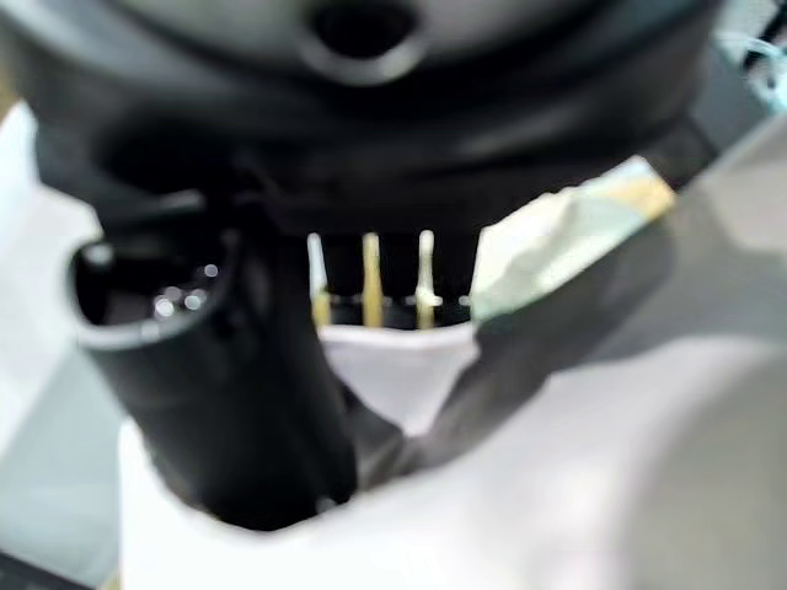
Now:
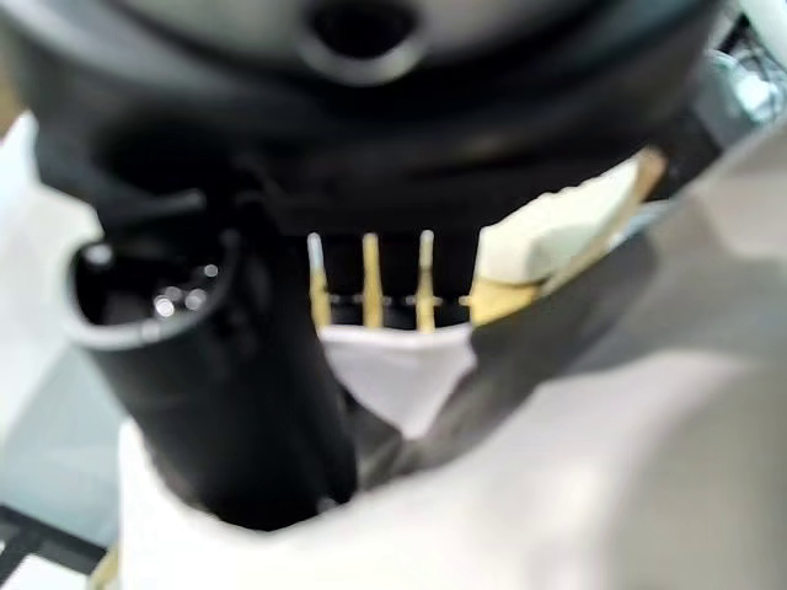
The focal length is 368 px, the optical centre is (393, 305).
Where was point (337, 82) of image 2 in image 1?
on the gripper
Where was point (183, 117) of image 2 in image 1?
on the gripper
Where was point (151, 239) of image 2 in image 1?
on the gripper
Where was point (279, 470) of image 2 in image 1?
on the gripper
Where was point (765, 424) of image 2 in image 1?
out of view
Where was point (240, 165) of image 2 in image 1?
on the gripper
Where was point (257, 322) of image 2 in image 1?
on the gripper
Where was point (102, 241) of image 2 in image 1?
on the gripper
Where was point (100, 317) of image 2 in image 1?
on the gripper
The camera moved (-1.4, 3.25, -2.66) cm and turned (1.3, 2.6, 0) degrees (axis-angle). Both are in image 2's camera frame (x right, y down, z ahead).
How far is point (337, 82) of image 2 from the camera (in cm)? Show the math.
Same point in image 1: it moves with the camera, so can't triangulate
Estimated depth ~ 4.3 cm
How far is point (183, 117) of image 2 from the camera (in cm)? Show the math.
Same point in image 1: it moves with the camera, so can't triangulate
Estimated depth ~ 4.3 cm
